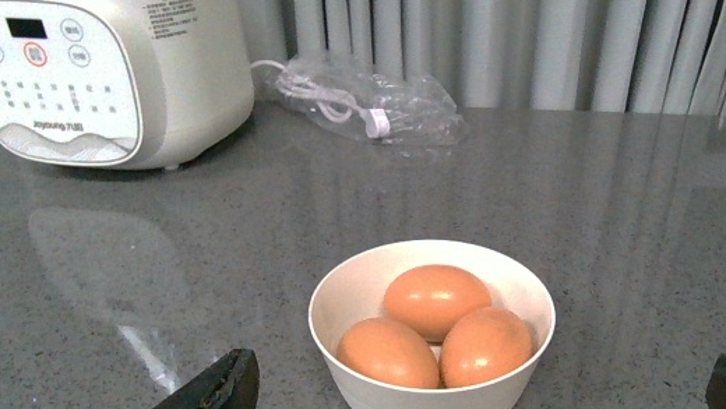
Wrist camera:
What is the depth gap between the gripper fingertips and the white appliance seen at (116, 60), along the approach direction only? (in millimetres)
~366mm.

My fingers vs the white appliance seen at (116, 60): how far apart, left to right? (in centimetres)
Left by 25.3cm.

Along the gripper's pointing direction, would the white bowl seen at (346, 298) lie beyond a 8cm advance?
Yes.

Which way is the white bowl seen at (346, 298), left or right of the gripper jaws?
Left.

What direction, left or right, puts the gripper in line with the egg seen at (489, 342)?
Right.

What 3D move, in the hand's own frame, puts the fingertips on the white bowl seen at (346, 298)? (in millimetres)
Left by 52mm, down by 102mm, forward by 166mm.

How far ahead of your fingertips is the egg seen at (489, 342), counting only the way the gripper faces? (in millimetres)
~121mm.

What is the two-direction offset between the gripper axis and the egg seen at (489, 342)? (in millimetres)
Right by 19mm, down by 95mm.

